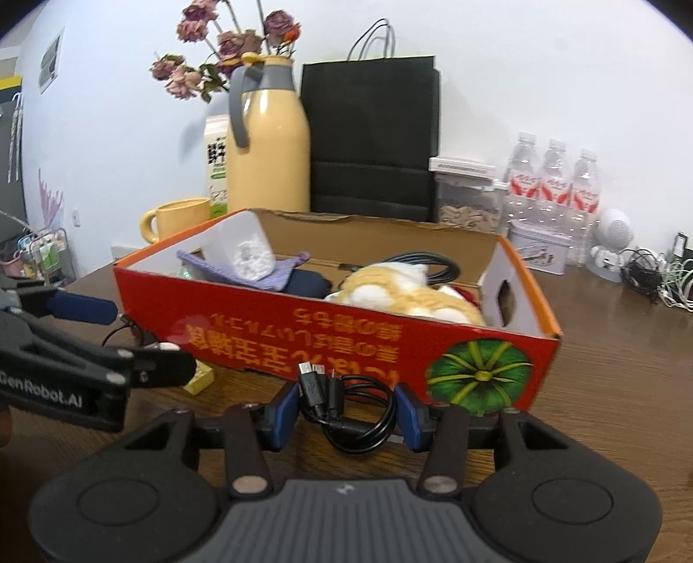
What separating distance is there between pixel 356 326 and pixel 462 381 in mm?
67

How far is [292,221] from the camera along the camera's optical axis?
1.337 feet

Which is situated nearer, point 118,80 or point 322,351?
point 322,351

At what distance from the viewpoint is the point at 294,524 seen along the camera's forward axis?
42 mm

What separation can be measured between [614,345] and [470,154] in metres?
0.437

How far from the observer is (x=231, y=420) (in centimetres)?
8.0

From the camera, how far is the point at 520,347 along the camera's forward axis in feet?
0.480

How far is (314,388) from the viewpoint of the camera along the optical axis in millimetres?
127

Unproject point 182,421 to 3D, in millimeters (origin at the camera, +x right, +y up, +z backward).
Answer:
(-45, -37, -74)

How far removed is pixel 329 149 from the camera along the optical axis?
552 millimetres

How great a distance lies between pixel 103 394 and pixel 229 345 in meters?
0.133

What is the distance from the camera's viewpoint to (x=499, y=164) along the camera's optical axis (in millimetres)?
544

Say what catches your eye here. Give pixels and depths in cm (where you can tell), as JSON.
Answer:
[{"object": "red cardboard box", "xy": [346, 334], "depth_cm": 17.5}, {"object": "coiled black cable", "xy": [350, 412]}]

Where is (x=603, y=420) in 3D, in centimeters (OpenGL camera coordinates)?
(19.3, -9.7, -16.7)

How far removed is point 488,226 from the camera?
0.472 metres

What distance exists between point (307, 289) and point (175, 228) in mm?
288

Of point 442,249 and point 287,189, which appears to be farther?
point 287,189

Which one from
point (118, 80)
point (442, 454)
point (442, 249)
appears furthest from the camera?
point (118, 80)
